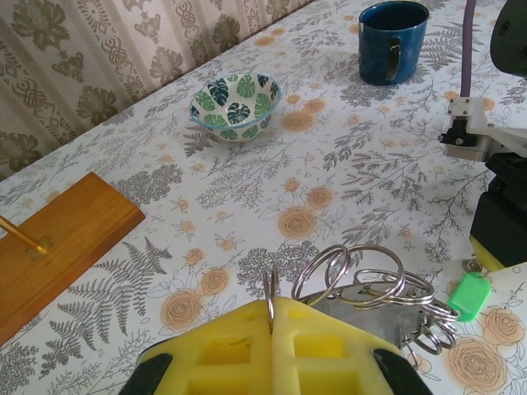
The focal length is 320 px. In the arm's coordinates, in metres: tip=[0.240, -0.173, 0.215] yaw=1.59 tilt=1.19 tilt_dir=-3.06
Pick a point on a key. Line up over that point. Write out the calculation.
Key: at (470, 297)
Where the gripper would land: below the image
Offset right in the image ≈ 0.140 m
Offset up in the image ≈ 0.078 m
Image right, in the arm's axes = (cos(yaw), sin(yaw)) = (cos(1.59), sin(1.59)) = (-0.019, 1.000)
Image up, in the arm's axes = (-sin(yaw), cos(yaw)) = (-1.000, -0.019)
Move = offset right × image right + offset up × image up = 0.140 × (-0.019, 1.000) + 0.078 × (-1.000, -0.019) = (-0.081, 0.139) m
New position = tip + move = (0.240, -0.173) + (-0.081, 0.139) = (0.159, -0.034) m
Length of the move = √((-0.081)² + 0.139²) = 0.161 m
Already lined up (within 0.02 m)? 0.161 ≥ 0.02, so no
